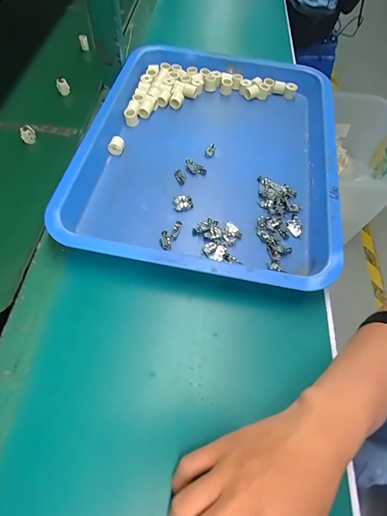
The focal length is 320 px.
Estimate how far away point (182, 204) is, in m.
0.412
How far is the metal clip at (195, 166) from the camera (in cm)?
44.3
